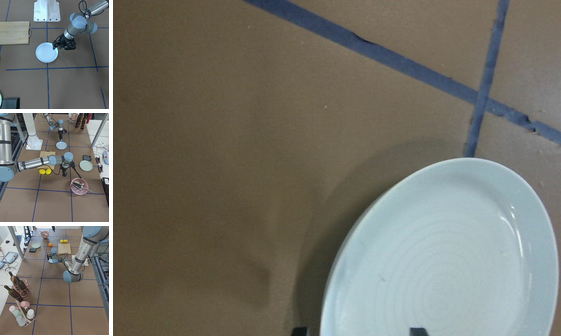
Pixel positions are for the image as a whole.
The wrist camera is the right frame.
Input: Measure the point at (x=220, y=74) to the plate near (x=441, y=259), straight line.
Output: Approx. 17.2 cm
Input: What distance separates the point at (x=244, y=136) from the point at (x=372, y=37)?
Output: Approx. 9.3 cm
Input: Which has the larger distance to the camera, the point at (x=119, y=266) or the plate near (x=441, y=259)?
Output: The plate near (x=441, y=259)
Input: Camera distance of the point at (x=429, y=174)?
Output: Approx. 19.1 cm
